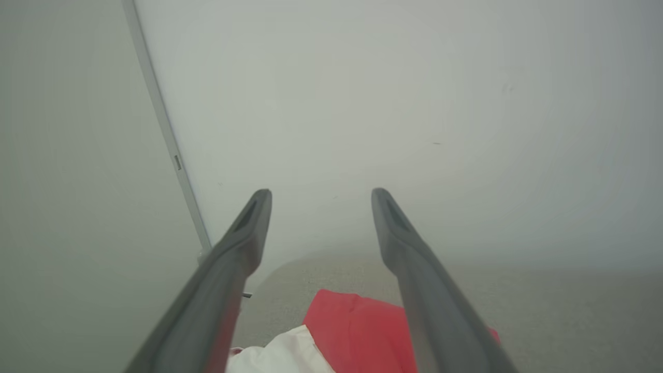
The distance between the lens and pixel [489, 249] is 21 inches.
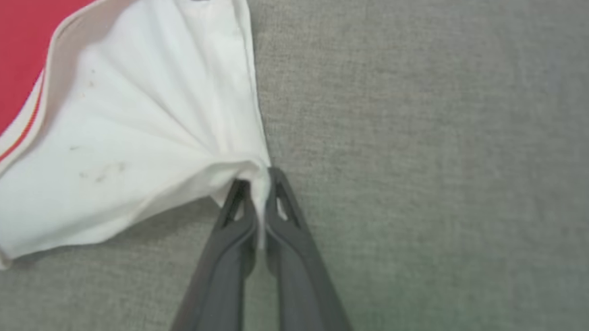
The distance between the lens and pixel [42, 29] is 6 inches.
